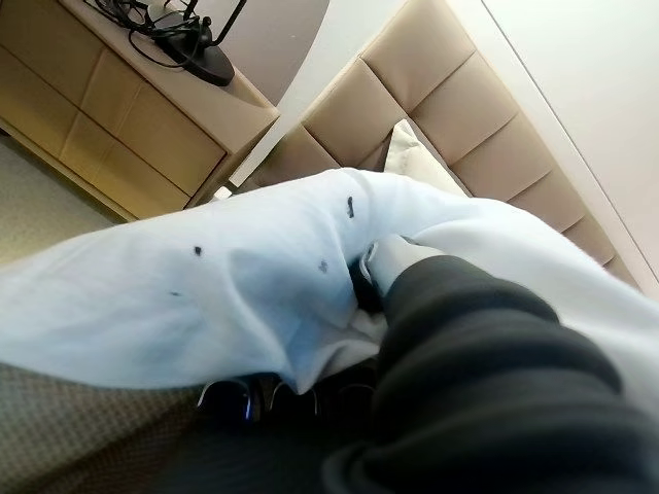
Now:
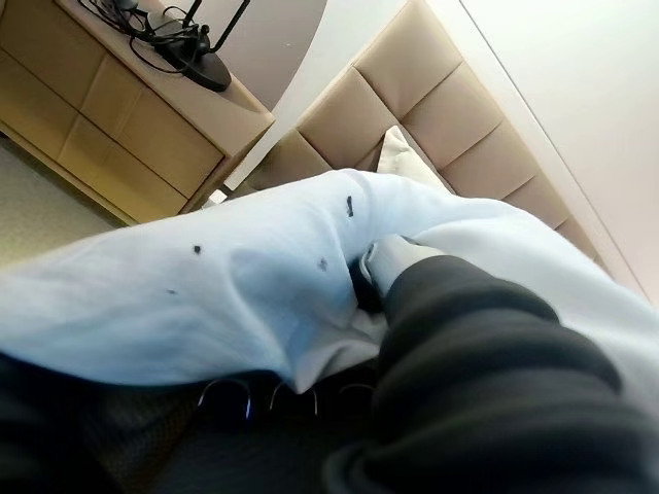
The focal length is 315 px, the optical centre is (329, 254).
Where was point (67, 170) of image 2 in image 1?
[69, 168]
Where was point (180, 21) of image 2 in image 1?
[181, 12]
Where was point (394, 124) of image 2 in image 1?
[403, 117]
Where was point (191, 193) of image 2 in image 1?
[193, 191]
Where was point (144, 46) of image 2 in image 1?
[144, 40]
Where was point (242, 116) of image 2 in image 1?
[245, 111]
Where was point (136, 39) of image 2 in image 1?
[135, 33]
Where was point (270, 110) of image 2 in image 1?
[275, 105]
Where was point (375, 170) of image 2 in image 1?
[382, 166]
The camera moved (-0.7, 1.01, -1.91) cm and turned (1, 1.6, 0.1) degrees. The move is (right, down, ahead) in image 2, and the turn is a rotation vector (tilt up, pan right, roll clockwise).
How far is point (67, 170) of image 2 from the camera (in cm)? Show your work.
Same point in image 1: (69, 168)
Lens distortion: small
Corrected for the turn = (69, 168) rotated by (-1, -1.6, -0.1) degrees = (55, 172)
Shift in x = 55 − 67 = -12 px
Pixels from centre = 55 − 329 = -274 px
Depth = (focal length × move right − pixels from centre × move ahead) ÷ shift = (315 × (-0.7) − (-274) × (-1.91)) ÷ (-12) = (-220.5 − 523.34) ÷ (-12) = -743.84 ÷ (-12) = 62.0 cm
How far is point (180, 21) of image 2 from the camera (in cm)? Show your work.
Same point in image 1: (181, 12)
Lens distortion: small
Corrected for the turn = (181, 12) rotated by (-1, -1.6, -0.1) degrees = (172, 18)
Shift in x = 172 − 180 = -8 px, too small to triangulate
Depth by eye ≈ 69.3 cm
